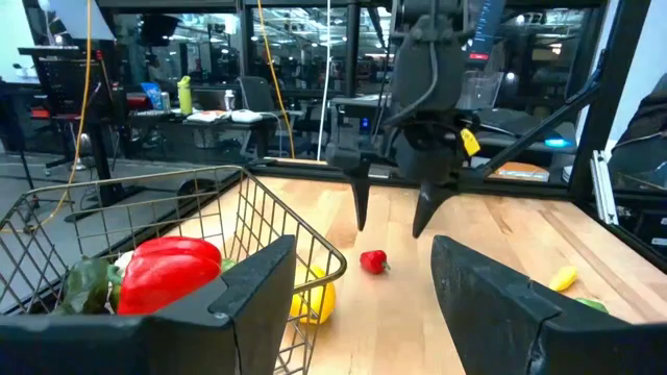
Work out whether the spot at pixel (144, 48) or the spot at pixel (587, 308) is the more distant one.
The spot at pixel (144, 48).
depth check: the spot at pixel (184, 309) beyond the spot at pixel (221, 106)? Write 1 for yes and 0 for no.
0
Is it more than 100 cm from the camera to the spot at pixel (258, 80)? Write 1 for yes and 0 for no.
1
